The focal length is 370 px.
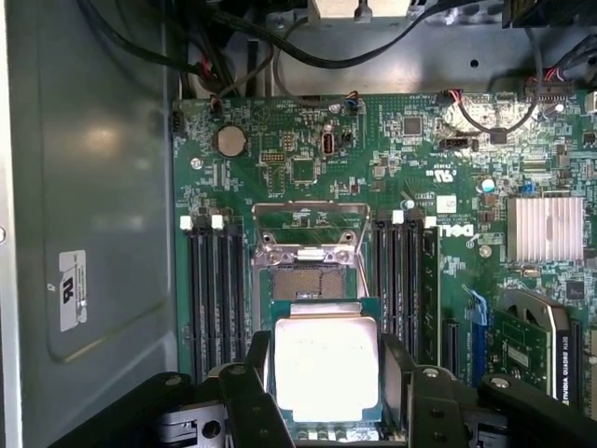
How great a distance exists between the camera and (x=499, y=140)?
246 millimetres

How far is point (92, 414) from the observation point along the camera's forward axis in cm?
15.4

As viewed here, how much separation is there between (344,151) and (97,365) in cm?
18.7

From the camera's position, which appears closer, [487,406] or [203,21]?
[487,406]

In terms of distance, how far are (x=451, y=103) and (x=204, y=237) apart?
0.618 ft

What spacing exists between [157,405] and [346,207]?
0.185 meters

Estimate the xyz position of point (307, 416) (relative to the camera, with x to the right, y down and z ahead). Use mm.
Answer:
(3, 69, 133)

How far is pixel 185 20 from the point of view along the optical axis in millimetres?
258

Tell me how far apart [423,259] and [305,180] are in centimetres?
9.5

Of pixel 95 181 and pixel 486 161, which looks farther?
pixel 486 161

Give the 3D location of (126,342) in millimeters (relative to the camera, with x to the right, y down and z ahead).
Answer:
(-88, 59, 188)

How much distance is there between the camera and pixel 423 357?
0.243 meters

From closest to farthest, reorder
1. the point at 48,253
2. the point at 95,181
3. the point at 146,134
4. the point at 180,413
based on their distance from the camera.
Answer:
the point at 180,413, the point at 48,253, the point at 95,181, the point at 146,134

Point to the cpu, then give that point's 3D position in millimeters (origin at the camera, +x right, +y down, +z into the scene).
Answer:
[326,368], at (11, 51, 133)

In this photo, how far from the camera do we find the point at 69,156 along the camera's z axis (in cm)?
14.4

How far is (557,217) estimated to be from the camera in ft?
0.780

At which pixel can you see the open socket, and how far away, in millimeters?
(307, 280), 249 millimeters

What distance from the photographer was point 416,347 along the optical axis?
0.248 meters

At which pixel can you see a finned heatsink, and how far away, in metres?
[547,229], 0.238 metres

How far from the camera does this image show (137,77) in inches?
8.00
